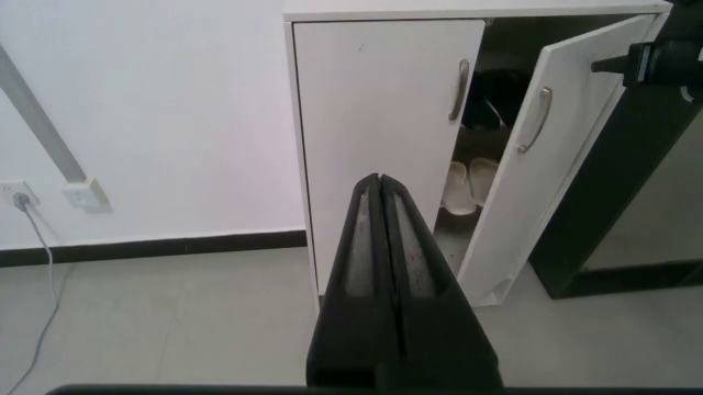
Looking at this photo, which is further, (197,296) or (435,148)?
(197,296)

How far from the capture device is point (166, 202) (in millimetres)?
1089

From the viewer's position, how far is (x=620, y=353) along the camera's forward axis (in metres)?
1.042

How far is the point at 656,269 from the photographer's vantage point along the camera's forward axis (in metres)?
1.106

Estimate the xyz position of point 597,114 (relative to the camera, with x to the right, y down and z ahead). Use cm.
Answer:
(45.3, -16.1, 65.9)

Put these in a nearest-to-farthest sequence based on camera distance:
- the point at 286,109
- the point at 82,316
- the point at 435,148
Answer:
the point at 435,148, the point at 286,109, the point at 82,316

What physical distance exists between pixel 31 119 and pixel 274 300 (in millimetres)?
778

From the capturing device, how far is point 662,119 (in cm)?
74.7

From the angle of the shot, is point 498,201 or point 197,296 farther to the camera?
point 197,296

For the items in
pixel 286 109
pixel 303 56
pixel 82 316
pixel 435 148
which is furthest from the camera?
pixel 82 316

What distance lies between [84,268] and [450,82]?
4.237 feet

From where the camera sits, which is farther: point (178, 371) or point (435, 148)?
point (178, 371)

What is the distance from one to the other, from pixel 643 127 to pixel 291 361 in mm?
1044

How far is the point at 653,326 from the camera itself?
3.606 ft

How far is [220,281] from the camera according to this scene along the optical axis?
3.858 ft

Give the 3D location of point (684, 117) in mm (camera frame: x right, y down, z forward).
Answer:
(656, -165, 704)

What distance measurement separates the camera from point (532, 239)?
907 millimetres

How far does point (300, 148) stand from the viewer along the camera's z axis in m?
0.614

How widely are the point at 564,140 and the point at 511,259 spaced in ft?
1.302

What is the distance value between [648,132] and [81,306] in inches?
62.76

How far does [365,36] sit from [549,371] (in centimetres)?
102.5

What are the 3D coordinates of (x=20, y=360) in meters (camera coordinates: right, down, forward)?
(-0.927, 0.446, 1.010)

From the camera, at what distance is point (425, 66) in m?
0.549
